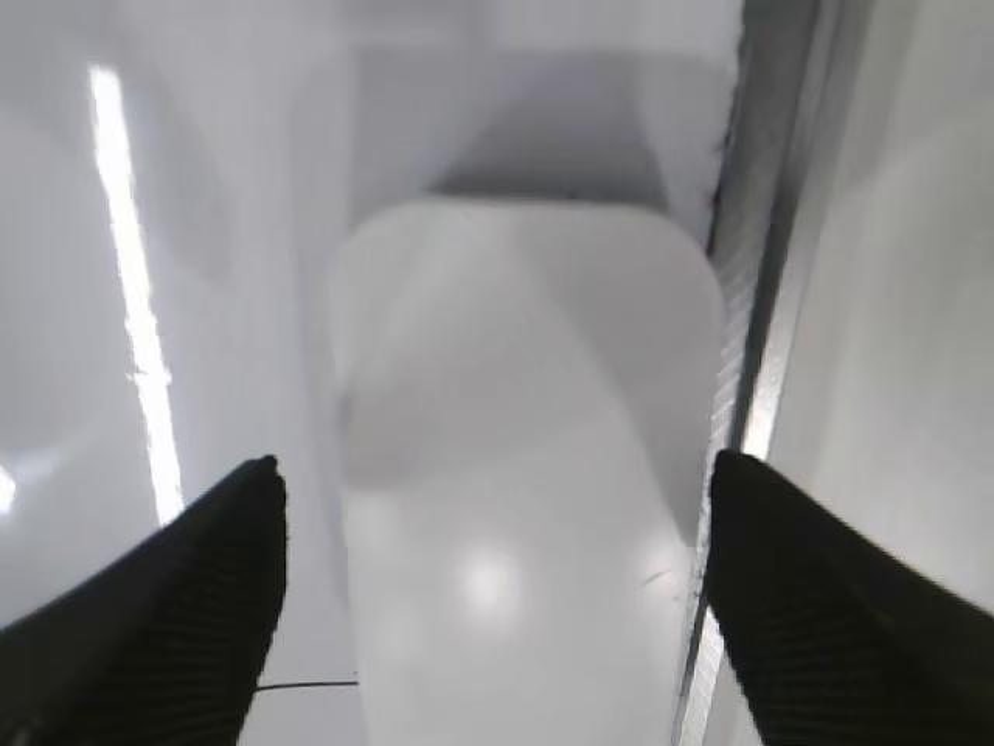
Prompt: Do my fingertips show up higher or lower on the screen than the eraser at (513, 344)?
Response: Lower

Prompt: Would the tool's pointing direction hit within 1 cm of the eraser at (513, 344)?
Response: No

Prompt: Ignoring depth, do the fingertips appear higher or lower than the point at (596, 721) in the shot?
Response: Higher

